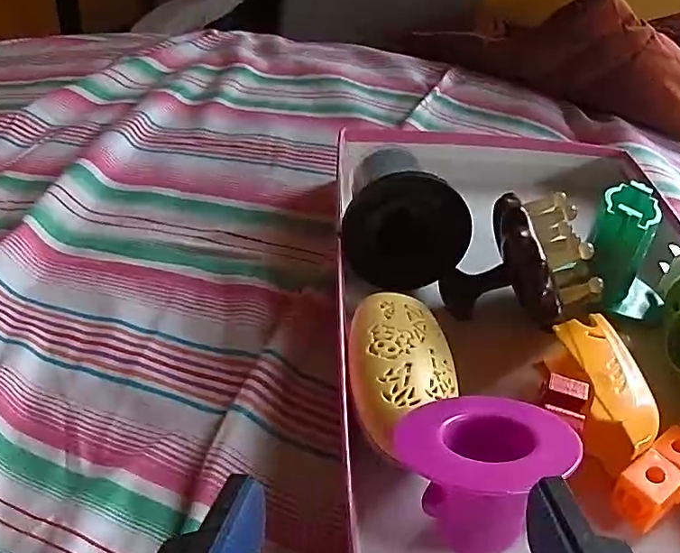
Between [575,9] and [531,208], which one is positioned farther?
[575,9]

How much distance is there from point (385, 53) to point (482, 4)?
0.540 m

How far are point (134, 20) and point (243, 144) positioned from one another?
116.3 centimetres

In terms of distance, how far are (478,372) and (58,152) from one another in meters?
0.346

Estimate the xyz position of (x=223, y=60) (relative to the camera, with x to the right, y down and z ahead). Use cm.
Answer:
(-11.1, -20.3, 48.5)

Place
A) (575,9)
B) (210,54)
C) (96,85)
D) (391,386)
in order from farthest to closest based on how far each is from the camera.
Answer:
(210,54) > (96,85) > (575,9) > (391,386)

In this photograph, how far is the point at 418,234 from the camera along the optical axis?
0.247 m

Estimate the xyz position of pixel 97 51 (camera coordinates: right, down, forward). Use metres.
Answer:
(-0.275, -0.258, 0.549)

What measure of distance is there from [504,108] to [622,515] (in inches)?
13.44

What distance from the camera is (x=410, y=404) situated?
184mm

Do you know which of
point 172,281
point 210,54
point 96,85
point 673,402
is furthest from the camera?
point 210,54

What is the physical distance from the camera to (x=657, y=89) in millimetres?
399

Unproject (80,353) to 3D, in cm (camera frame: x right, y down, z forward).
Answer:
(-12.4, 3.3, 24.2)

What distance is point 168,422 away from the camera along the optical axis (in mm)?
213

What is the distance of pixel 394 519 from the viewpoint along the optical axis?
0.180m

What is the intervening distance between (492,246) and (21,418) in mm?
251

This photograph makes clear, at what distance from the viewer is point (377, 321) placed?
209 millimetres

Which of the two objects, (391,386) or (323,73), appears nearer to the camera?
(391,386)

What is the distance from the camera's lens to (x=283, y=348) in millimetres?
233

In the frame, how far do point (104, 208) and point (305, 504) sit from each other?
0.765 feet

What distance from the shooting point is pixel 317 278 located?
0.275 m

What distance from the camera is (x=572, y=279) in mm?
213

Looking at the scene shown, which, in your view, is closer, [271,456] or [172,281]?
[271,456]
